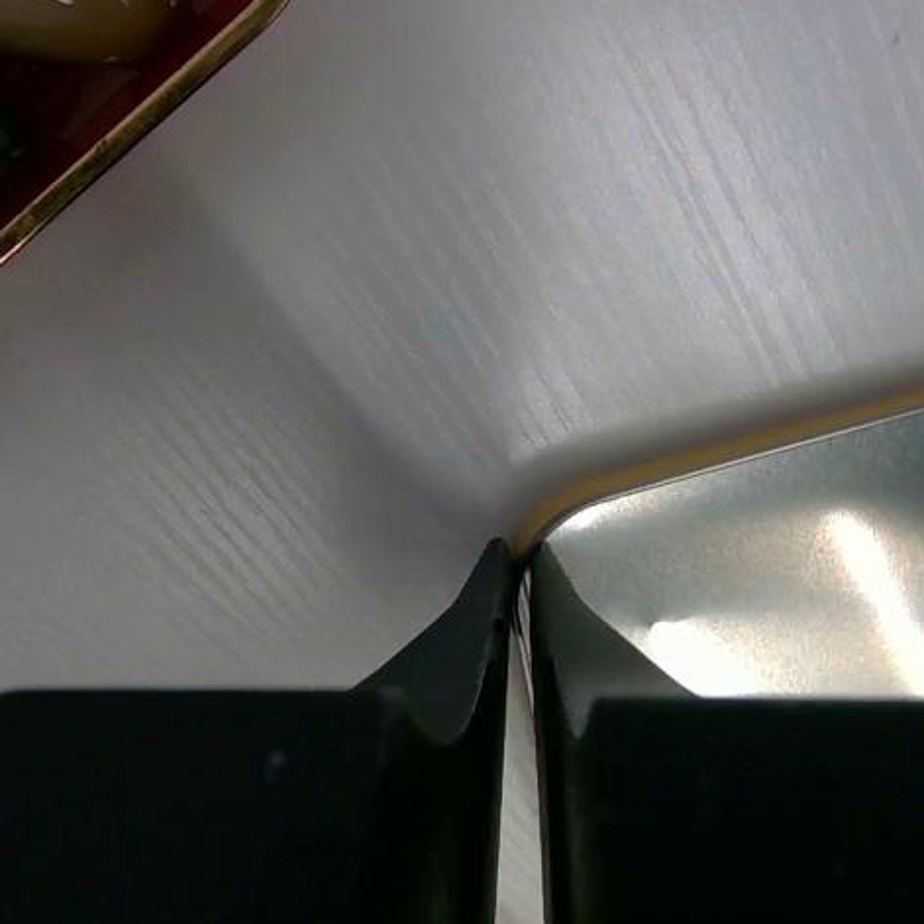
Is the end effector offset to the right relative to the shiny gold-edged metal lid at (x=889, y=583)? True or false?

false

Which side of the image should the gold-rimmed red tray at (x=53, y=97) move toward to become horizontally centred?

right

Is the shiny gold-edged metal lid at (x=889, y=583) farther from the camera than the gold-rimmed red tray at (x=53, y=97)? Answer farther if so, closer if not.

farther

